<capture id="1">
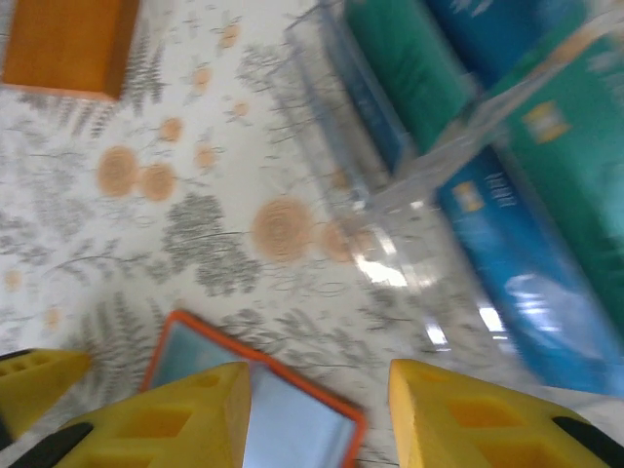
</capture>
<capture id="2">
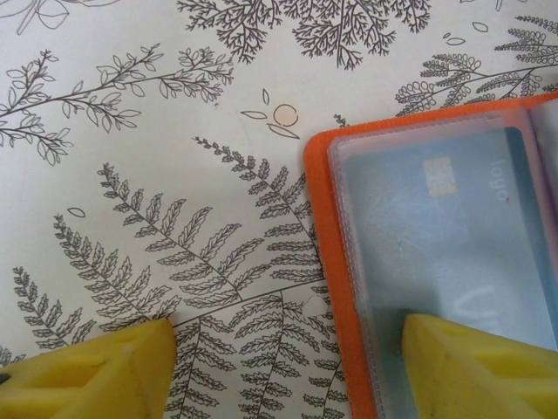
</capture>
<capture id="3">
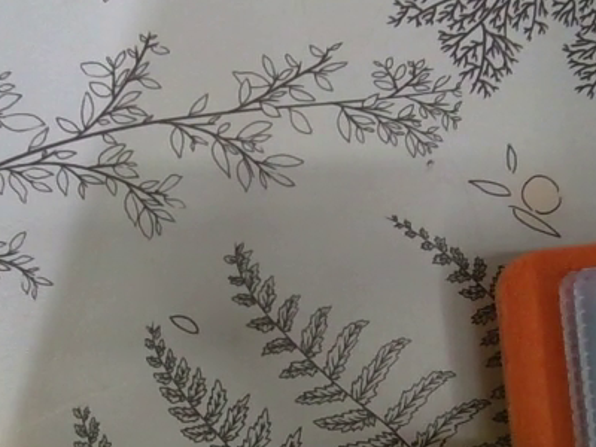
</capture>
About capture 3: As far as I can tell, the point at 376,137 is one hundred seven millimetres from the camera.
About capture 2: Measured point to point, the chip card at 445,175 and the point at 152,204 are eighty-six millimetres apart.
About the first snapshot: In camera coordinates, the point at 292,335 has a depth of two hundred thirty-seven millimetres.
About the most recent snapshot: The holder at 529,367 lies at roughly ninety-three millimetres from the camera.
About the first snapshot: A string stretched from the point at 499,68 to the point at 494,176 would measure thirty-five millimetres.
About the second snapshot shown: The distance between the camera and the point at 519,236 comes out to ninety-six millimetres.
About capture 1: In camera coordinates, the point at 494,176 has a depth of one hundred thirty-two millimetres.
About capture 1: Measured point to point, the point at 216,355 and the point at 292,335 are fifty-two millimetres apart.
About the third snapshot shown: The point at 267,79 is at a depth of one hundred five millimetres.
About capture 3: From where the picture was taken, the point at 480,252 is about one hundred seven millimetres away.
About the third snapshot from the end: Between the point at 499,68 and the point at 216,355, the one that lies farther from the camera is the point at 216,355.
